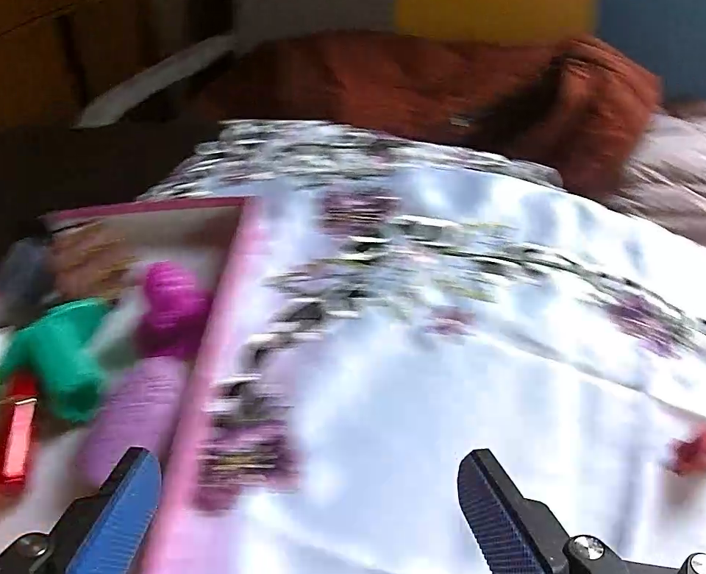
### Less than 37mm from the camera: is that where the spot at pixel [101, 531] is?
no

### Less than 600mm from the camera: is that where the spot at pixel [569, 360] is?
yes

### Less than 510mm from the camera: is that where the spot at pixel [140, 236] is?
yes

